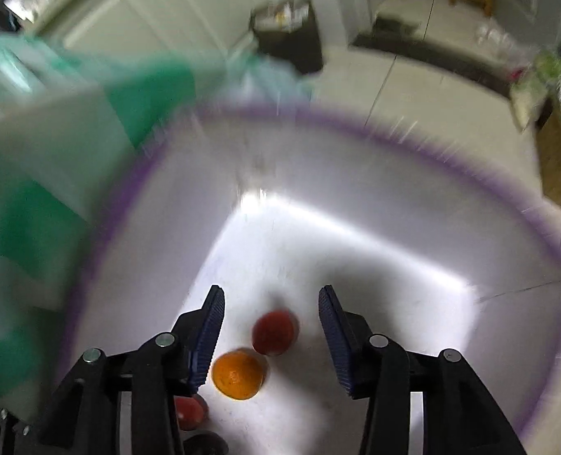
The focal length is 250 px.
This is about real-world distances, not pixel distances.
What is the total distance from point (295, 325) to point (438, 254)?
0.117 m

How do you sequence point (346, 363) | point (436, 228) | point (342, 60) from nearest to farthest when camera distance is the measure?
point (346, 363)
point (436, 228)
point (342, 60)

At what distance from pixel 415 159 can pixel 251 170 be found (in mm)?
141

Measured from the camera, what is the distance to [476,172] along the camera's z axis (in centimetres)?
7.7

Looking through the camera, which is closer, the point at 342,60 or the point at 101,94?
the point at 101,94

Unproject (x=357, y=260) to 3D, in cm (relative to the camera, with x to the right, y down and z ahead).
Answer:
(5.8, 2.4, 18.3)

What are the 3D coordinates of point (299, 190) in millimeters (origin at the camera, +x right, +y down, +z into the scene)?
(15, -29, 197)

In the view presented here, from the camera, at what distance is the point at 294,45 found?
67.6 centimetres

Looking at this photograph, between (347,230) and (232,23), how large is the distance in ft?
3.020

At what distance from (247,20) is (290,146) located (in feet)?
3.127

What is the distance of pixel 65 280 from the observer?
0.421ft

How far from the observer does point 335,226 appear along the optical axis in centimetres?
19.7

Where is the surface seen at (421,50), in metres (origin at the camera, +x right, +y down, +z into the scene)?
(0.590, -0.728, 0.729)

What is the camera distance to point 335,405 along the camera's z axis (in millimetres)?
149

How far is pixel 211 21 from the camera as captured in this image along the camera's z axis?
0.620 m

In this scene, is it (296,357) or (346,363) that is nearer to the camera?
(346,363)

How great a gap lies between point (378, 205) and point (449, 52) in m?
1.121

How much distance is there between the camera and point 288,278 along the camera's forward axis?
0.193 metres

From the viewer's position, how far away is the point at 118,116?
11.7cm

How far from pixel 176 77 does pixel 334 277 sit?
18.2cm

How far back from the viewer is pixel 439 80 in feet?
2.172

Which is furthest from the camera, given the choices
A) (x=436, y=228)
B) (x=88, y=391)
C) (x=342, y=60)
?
(x=342, y=60)

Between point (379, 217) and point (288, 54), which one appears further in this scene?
point (288, 54)
